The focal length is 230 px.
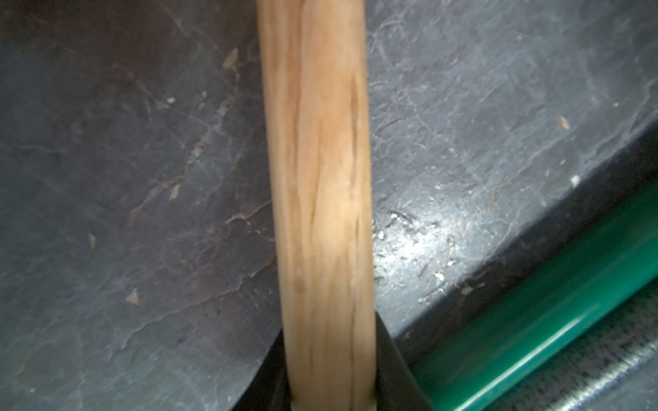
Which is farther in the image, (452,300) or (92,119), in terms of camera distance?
(452,300)

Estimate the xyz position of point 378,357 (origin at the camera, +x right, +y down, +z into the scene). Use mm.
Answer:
(14, 43, 68)

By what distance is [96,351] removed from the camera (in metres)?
0.089

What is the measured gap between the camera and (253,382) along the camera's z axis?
6.8cm

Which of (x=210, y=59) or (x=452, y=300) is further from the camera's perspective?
(x=452, y=300)

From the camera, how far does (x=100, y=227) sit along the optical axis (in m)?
0.081

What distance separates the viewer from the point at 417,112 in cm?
8.7

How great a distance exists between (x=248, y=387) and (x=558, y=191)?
13.9 centimetres

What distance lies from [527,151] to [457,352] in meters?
0.081

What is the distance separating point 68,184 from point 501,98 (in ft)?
0.521

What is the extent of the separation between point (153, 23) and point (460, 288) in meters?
0.147

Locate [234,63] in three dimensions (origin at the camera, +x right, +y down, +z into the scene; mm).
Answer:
(-32, -43, 77)

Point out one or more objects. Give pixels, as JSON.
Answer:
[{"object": "wooden handle", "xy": [316, 178]}]

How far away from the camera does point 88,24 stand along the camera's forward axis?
0.070 m

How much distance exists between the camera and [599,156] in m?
0.099

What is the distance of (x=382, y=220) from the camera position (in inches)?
3.65

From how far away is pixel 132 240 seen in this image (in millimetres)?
83
